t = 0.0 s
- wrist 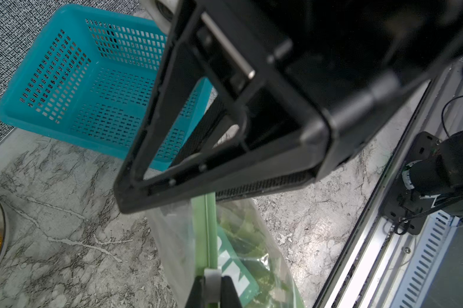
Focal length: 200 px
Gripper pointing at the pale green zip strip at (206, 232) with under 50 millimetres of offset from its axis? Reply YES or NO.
YES
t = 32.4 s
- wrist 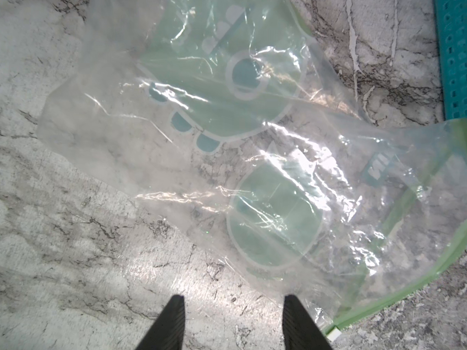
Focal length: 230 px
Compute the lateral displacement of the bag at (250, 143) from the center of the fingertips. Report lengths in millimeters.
22 millimetres to the right
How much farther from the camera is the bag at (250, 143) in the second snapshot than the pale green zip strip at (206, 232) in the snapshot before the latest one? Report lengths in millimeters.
146 millimetres
